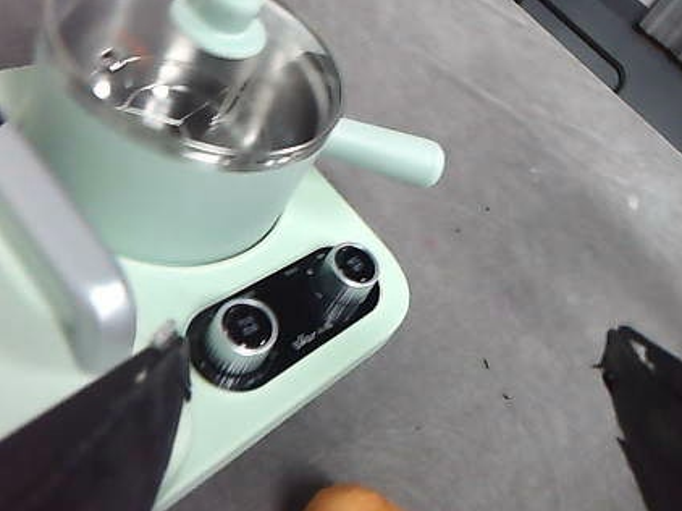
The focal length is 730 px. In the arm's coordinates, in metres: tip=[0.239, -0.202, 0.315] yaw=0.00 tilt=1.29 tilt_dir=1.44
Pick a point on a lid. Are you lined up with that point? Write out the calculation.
Lid: at (172, 42)
Spot straight below the gripper: below the picture
Gap right in the picture ≈ -0.076 m
Gap up in the picture ≈ 0.257 m
Picture right, in the arm's axes = (cos(yaw), sin(yaw)) = (cos(0.00), sin(0.00)) = (1.000, 0.000)
Picture up, in the arm's axes = (-sin(yaw), cos(yaw)) = (0.000, 1.000)
Move = gap right · picture right + gap up · picture up = -0.076 · (1.000, 0.000) + 0.257 · (0.000, 1.000) = (-0.076, 0.257) m
New position = tip + move = (0.239, -0.202) + (-0.076, 0.257) = (0.163, 0.055) m
Length of the move = √((-0.076)² + 0.257²) = 0.268 m
Lined up (within 0.02 m)? 0.268 ≥ 0.02, so no
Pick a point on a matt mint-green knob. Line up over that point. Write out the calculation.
Matt mint-green knob: at (215, 15)
Spot straight below the gripper: below the picture
Gap right in the picture ≈ -0.059 m
Gap up in the picture ≈ 0.257 m
Picture right, in the arm's axes = (cos(yaw), sin(yaw)) = (cos(0.00), sin(0.00)) = (1.000, 0.000)
Picture up, in the arm's axes = (-sin(yaw), cos(yaw)) = (0.000, 1.000)
Move = gap right · picture right + gap up · picture up = -0.059 · (1.000, 0.000) + 0.257 · (0.000, 1.000) = (-0.059, 0.257) m
New position = tip + move = (0.239, -0.202) + (-0.059, 0.257) = (0.180, 0.055) m
Length of the move = √((-0.059)² + 0.257²) = 0.264 m
Lined up before moving (within 0.02 m)? 0.264 ≥ 0.02, so no
